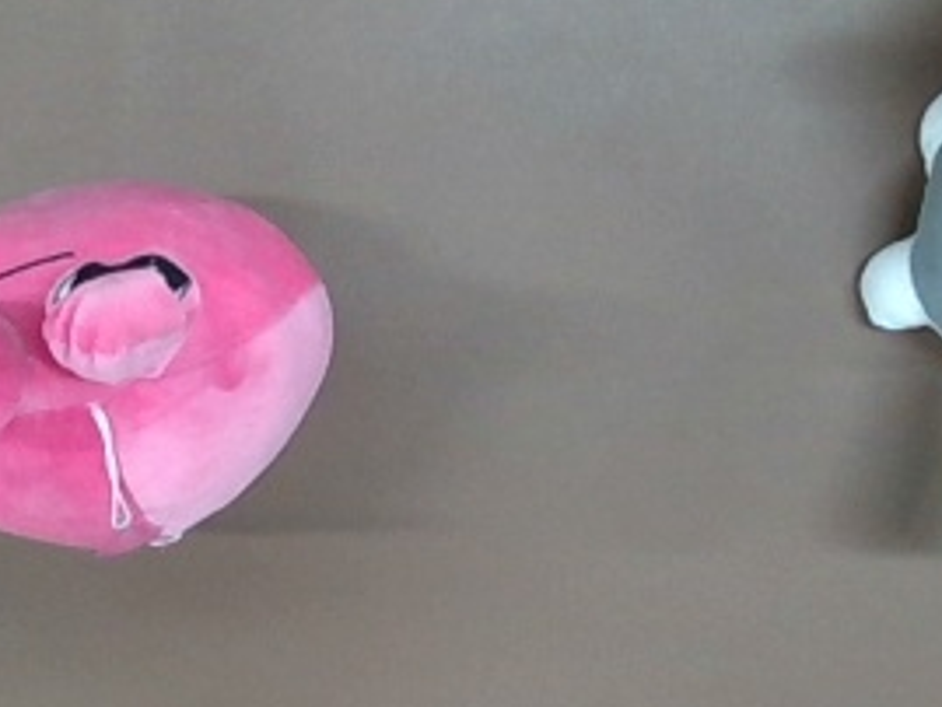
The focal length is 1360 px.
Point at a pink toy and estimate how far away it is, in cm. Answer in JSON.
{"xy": [96, 358], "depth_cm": 44.2}
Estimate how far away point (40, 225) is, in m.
0.510
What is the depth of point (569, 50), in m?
0.598
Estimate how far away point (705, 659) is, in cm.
65.3
